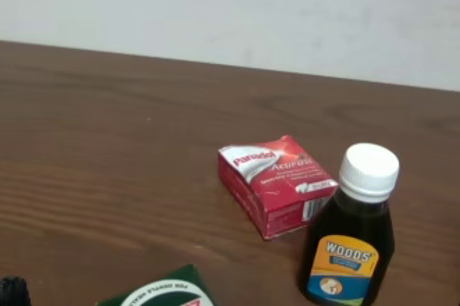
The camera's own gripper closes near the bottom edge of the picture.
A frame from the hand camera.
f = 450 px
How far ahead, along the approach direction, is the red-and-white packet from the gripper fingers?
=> About 22.2 centimetres
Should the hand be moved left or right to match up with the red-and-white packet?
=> Right
